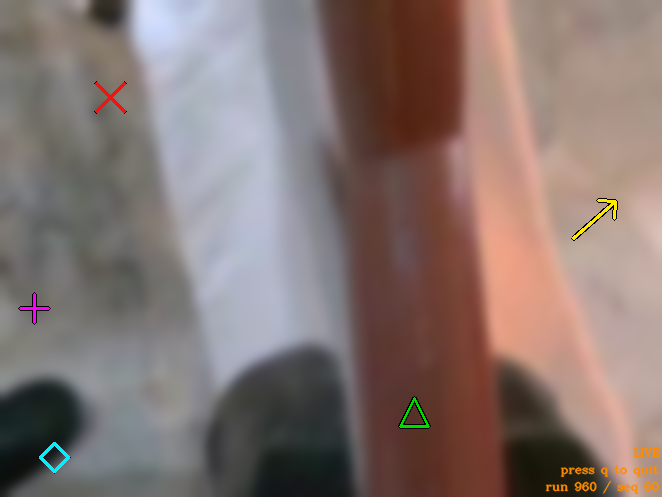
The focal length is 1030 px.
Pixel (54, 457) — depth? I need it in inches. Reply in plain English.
That's 31.4 in.
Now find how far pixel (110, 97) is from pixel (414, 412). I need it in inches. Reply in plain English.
It's about 37.5 in.
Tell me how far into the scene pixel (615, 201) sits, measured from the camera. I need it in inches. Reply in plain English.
36.7 in, roughly.
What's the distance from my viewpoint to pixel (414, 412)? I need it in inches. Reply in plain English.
Close to 2.3 in.
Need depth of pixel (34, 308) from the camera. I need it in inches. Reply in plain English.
Around 34.2 in.
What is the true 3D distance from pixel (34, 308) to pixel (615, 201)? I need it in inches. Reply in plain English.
Approximately 20.4 in.
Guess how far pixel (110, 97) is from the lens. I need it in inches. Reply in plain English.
Roughly 38.4 in from the viewpoint.
